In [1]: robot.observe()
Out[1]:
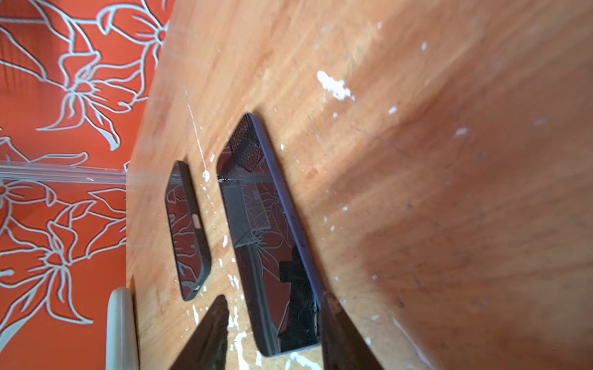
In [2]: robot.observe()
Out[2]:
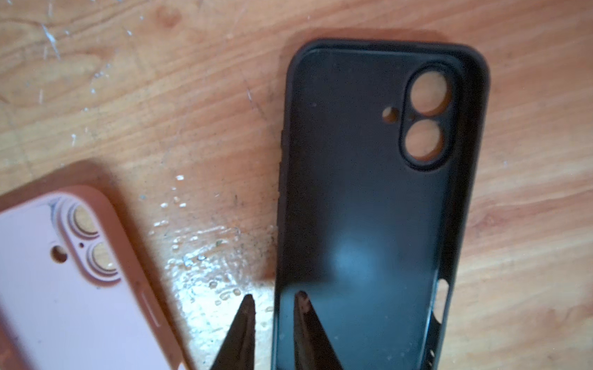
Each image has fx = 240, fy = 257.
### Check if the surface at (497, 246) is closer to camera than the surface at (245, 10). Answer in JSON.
{"estimate": false}

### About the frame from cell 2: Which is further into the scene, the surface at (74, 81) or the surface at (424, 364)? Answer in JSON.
{"estimate": "surface at (424, 364)"}

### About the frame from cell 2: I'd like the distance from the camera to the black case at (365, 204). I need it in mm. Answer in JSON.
{"estimate_mm": 107}

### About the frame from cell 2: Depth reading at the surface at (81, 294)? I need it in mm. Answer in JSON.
{"estimate_mm": 101}

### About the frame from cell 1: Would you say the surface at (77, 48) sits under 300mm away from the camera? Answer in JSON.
{"estimate": false}

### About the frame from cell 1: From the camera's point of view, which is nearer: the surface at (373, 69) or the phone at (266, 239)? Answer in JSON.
{"estimate": "surface at (373, 69)"}

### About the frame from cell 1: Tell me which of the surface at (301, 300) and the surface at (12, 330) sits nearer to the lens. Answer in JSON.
{"estimate": "surface at (301, 300)"}

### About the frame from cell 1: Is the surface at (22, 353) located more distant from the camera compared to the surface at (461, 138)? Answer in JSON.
{"estimate": true}

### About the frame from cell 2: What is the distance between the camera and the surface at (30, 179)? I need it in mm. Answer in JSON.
{"estimate_mm": 91}

